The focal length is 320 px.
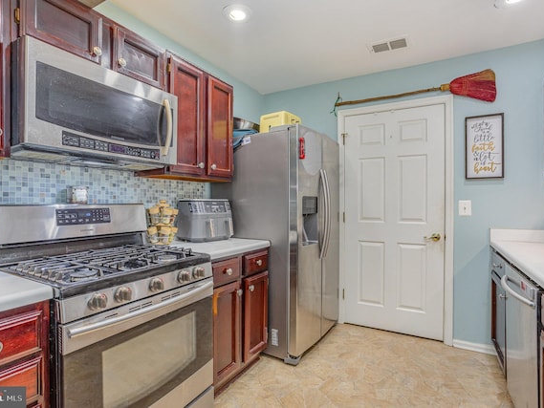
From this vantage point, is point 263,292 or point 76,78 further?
point 263,292

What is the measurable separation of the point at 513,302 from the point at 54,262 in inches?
92.4

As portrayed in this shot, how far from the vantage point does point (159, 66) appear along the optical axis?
1.93m

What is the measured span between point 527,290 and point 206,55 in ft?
8.79

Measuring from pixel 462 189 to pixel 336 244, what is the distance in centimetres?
114

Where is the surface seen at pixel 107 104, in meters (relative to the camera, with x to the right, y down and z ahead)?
(-0.82, -0.49, 1.58)

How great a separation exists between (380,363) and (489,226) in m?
1.38

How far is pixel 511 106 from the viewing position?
2522 millimetres

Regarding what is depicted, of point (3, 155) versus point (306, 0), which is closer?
point (3, 155)

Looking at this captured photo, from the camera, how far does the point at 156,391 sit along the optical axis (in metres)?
1.42

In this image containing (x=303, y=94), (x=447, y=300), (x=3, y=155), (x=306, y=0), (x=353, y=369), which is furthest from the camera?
(x=303, y=94)

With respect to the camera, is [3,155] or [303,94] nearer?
[3,155]

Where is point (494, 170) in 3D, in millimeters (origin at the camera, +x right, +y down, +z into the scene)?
(1756, -265, 2569)

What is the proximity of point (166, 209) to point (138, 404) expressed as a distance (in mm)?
1161

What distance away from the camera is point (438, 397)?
199 centimetres

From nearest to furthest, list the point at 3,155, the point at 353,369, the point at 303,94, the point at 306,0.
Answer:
the point at 3,155 < the point at 306,0 < the point at 353,369 < the point at 303,94

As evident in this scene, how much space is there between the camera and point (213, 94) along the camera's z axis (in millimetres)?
2353

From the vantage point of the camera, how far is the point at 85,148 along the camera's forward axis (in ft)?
4.83

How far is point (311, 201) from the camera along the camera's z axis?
255 centimetres

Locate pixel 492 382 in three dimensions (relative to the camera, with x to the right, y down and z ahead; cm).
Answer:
(146, 119, 216)

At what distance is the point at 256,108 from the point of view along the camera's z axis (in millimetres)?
3499

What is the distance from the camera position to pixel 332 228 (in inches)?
114

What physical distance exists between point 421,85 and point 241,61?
5.21 feet
